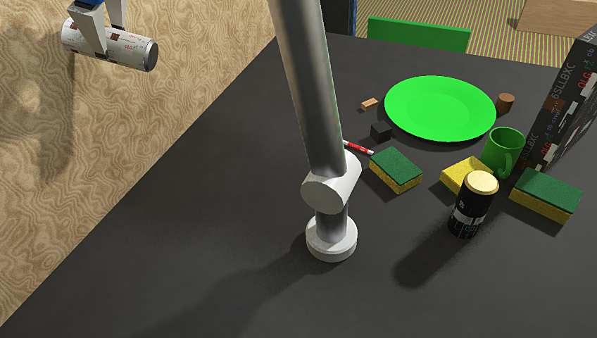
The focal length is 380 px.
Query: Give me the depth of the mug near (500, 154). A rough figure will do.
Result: 757 mm
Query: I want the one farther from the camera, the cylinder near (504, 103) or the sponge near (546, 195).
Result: The cylinder
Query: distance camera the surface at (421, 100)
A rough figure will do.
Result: 981 mm
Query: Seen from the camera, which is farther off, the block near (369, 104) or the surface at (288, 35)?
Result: The block near (369, 104)
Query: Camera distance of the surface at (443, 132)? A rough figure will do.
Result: 892 mm
